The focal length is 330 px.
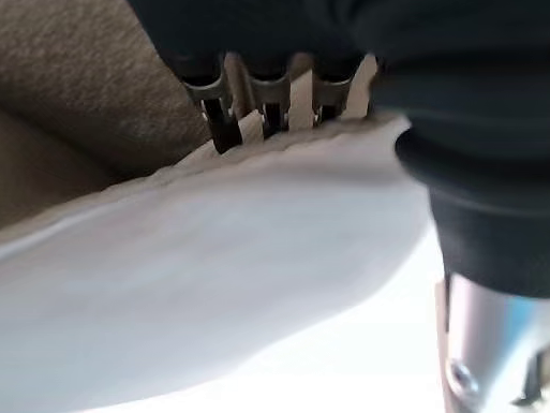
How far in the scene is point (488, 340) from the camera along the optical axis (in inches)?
7.18

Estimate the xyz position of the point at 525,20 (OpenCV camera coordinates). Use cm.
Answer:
(6.9, -5.1, 9.6)

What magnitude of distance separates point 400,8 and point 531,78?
0.045 m

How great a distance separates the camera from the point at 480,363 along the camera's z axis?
0.193 metres

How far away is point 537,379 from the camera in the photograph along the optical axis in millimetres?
181

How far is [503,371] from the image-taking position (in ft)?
0.617

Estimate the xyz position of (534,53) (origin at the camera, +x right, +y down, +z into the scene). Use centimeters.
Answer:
(7.5, -4.4, 10.0)

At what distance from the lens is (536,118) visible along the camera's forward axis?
0.109m

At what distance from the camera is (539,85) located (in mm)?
103

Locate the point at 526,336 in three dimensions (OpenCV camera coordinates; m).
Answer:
(0.132, 0.068, 0.168)

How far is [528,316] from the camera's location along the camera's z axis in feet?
0.534

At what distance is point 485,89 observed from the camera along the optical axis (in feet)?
0.364

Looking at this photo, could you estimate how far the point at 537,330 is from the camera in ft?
0.540
